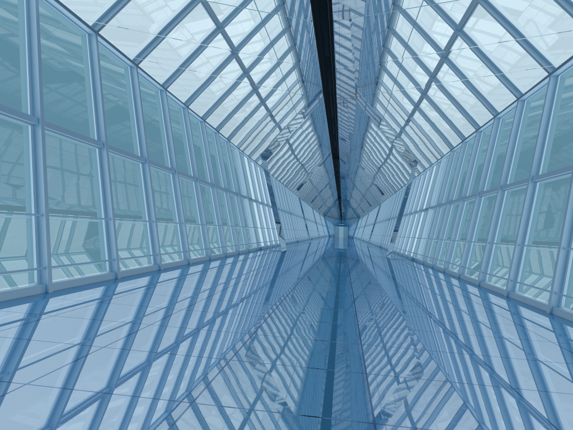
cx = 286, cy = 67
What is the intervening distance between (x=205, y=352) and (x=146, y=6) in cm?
506

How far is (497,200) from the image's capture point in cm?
1141

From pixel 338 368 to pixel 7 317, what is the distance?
3.21 metres

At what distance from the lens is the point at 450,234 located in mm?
27426

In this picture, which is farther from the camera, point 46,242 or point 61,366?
point 46,242

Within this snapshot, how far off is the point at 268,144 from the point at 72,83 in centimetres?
2723

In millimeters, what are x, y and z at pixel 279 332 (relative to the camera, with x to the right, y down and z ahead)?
(-68, 2576, 4597)

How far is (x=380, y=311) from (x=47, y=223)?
463 cm

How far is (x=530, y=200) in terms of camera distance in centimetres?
949

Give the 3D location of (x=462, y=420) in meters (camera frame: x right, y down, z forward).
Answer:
(0.99, 1.98, 2.65)

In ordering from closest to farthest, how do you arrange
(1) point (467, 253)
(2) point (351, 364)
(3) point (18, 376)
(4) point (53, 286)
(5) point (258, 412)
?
1. (5) point (258, 412)
2. (3) point (18, 376)
3. (2) point (351, 364)
4. (4) point (53, 286)
5. (1) point (467, 253)

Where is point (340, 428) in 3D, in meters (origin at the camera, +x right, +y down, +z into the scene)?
(0.28, 1.86, 2.44)

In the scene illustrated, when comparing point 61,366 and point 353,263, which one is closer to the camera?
point 61,366

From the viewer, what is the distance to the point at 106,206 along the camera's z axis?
839 centimetres

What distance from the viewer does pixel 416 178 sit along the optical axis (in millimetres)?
21826

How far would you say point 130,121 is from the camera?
114ft

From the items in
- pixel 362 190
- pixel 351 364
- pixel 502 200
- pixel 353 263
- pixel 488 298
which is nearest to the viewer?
pixel 351 364

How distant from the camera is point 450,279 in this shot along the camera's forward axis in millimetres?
12152

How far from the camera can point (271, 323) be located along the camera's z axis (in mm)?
5006

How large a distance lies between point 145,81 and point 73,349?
35.1 metres

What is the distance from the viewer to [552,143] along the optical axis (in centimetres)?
2921

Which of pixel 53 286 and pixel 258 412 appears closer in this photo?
pixel 258 412

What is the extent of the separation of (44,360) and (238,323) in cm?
211
